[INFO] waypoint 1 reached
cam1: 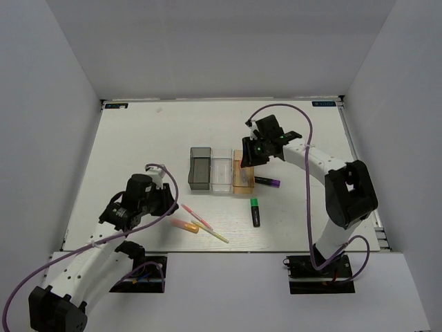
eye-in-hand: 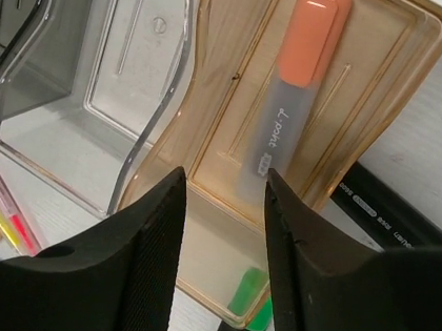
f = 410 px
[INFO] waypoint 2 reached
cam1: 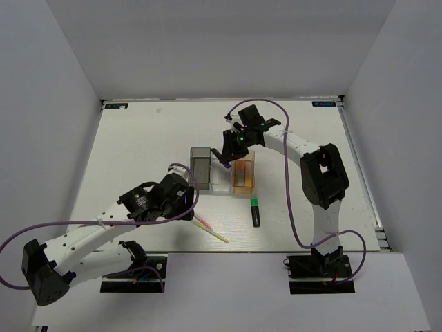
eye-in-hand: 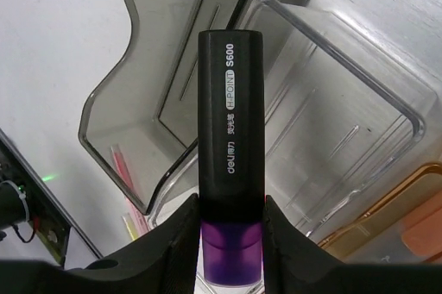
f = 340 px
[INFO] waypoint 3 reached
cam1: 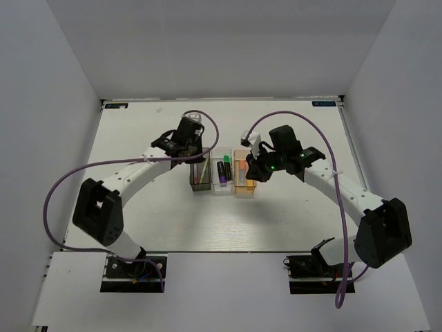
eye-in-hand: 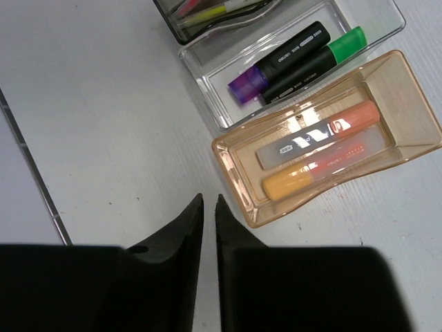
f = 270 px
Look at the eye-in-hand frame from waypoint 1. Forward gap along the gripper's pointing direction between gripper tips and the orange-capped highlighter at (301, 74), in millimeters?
59 mm
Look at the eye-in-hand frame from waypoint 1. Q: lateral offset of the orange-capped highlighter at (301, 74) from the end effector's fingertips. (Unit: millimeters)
33 mm right
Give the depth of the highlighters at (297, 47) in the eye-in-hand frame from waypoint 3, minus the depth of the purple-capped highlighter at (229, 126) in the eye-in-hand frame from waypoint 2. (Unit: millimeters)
127 mm
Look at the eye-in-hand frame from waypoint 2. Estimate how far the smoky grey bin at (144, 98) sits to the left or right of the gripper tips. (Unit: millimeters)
74 mm left
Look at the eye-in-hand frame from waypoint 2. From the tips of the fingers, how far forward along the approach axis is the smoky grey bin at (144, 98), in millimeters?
122 mm
